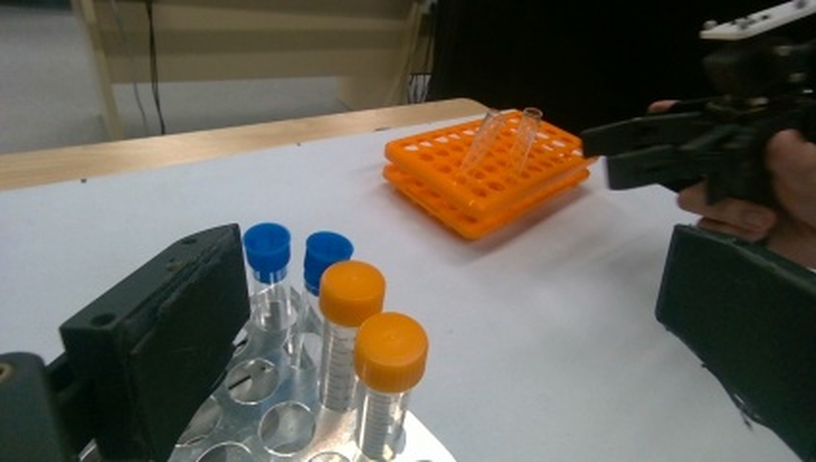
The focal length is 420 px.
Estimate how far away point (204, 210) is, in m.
0.35
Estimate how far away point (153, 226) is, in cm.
32.1
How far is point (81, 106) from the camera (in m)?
1.85
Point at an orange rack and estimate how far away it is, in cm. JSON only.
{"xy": [478, 197], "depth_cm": 34.9}
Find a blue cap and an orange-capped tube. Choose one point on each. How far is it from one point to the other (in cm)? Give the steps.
Blue cap: pixel (268, 237), depth ≈ 14.9 cm
Orange-capped tube: pixel (391, 339), depth ≈ 11.4 cm
Gap across the image ≈ 5.3 cm
Depth gap = 14.9 − 11.4 = 3.5 cm
Distance = √(gap across the image² + depth gap²) = √(5.3² + 3.5²) = 6.4 cm
